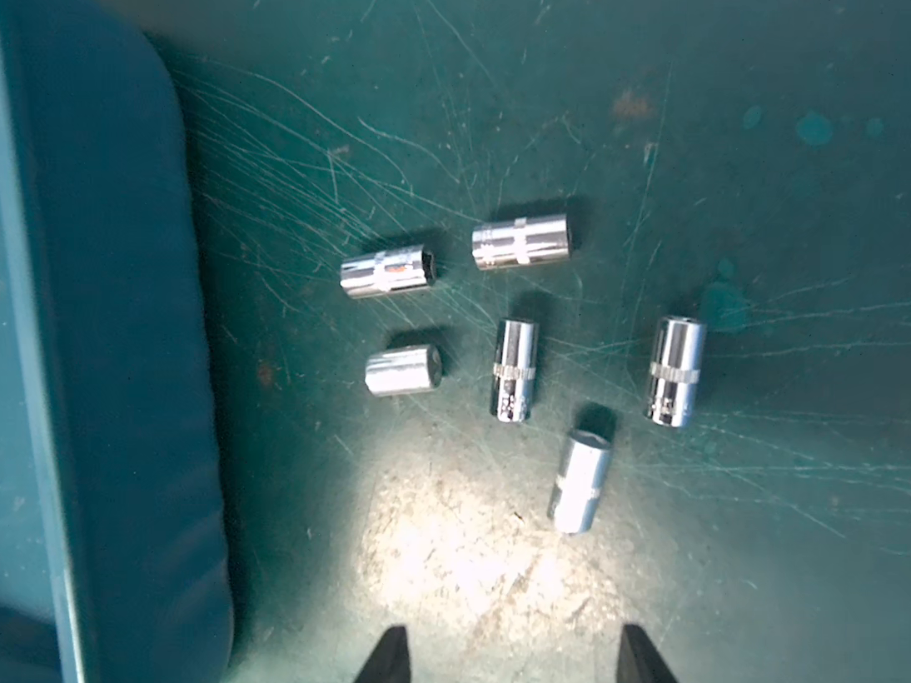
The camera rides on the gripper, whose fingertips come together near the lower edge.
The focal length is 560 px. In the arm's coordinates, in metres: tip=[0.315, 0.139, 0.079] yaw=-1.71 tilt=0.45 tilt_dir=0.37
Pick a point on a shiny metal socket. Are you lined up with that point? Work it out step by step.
Shiny metal socket: at (680, 337)
Where the gripper would land: (556, 526)
Gap right in the picture: about 0.033 m
Gap up in the picture: about 0.053 m
Picture right, in the arm's axes = (cos(yaw), sin(yaw)) = (cos(-1.71), sin(-1.71)) = (-0.139, -0.990)
Picture up, in the arm's axes = (-sin(yaw), cos(yaw)) = (0.990, -0.139)
Move = gap right * picture right + gap up * picture up = 0.033 * (-0.139, -0.990) + 0.053 * (0.990, -0.139) = (0.048, -0.040) m
Target = tip + move = (0.315, 0.139) + (0.048, -0.040) = (0.363, 0.099) m
Length of the move = sqrt(0.048^2 + (-0.040)^2) = 0.062 m
Lined up (within 0.02 m)? 0.062 >= 0.02, so no
